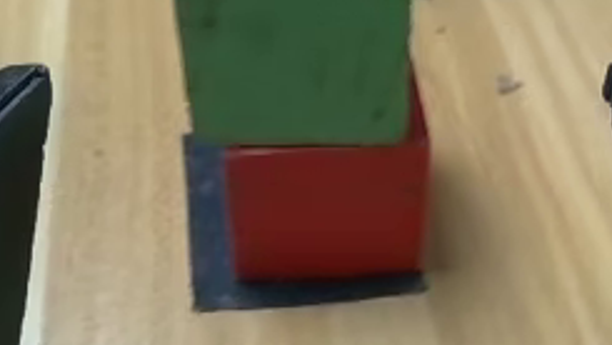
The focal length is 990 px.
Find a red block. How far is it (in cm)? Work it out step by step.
Pixel: (315, 211)
Opposite edges: (228, 195), (429, 173)
Size in the image = √((429 - 228)² + (195 - 173)²) = 202 px
Actual size ≈ 3.9 cm
Depth = focal length · actual size / size in the image = 990 · 3.9 / 202 = 19.1 cm
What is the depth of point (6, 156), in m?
0.105
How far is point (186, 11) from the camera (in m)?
0.163
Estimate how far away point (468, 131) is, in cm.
23.7
